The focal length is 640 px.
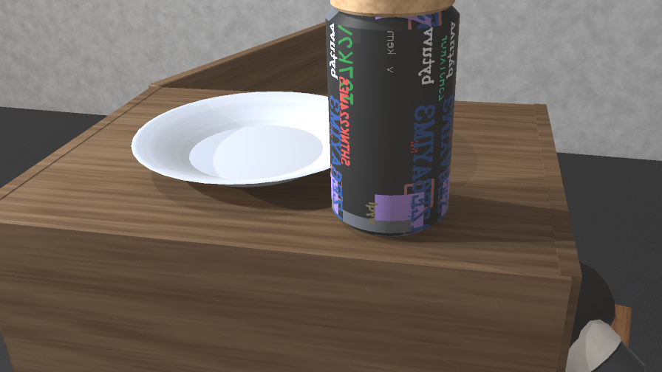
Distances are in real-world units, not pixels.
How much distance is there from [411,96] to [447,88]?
2.3cm

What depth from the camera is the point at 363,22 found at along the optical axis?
0.304 metres

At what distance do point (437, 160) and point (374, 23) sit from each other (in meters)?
0.082

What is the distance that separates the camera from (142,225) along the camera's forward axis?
1.238 ft

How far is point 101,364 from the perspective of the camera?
0.423 meters

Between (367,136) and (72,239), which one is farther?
(72,239)

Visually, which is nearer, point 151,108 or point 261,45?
point 151,108

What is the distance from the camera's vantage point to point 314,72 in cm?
82.5

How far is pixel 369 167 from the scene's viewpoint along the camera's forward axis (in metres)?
0.334

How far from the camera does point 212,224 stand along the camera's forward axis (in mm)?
376

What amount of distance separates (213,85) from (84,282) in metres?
0.332

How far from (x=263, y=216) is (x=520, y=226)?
15.0cm

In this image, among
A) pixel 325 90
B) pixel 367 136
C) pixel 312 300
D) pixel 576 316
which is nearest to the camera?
pixel 367 136

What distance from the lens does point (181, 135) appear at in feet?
1.560

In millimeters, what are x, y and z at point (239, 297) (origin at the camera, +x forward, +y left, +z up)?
(370, 53, -65)

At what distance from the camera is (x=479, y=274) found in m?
0.327

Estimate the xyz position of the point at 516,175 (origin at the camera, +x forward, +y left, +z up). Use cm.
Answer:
(42.1, -12.3, 0.7)

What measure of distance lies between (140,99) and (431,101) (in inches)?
13.60

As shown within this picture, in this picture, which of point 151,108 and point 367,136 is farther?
point 151,108

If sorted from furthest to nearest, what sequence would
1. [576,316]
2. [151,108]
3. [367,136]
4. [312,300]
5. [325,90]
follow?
[325,90] → [576,316] → [151,108] → [312,300] → [367,136]

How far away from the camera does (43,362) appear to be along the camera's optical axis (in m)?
0.436

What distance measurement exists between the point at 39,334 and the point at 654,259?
2.464 m

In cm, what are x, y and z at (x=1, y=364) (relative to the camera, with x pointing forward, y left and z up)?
(201.8, 104.4, -56.4)
